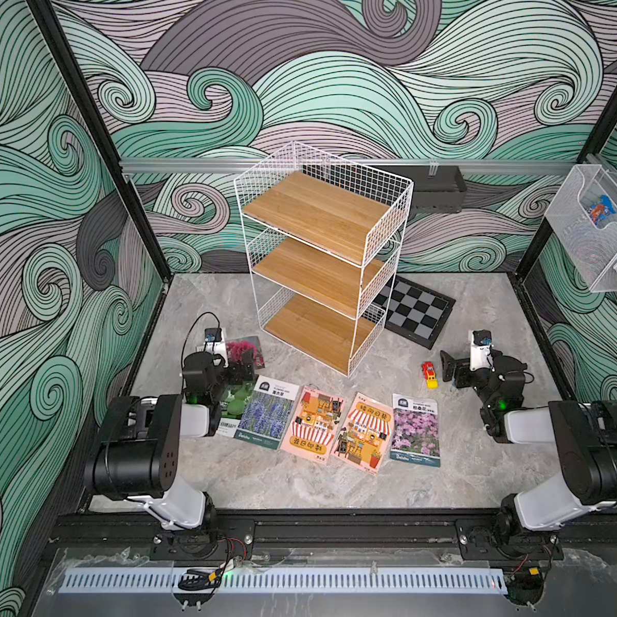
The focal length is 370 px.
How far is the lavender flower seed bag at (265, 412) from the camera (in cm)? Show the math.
Opposite edges: (256, 446), (274, 378)
True size ~ 17.2 cm
Size in pixels = sqrt((274 - 256)**2 + (446 - 378)**2) = 70 px
Distance from the camera = focal length * true size / size in pixels = 370 * 17.2 / 70 = 90.9 cm
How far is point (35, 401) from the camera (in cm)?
72.0
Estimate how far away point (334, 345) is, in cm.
104.8
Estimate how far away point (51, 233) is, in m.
0.769
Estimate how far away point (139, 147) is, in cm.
95.3
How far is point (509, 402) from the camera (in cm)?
73.9
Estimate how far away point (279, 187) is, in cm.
83.7
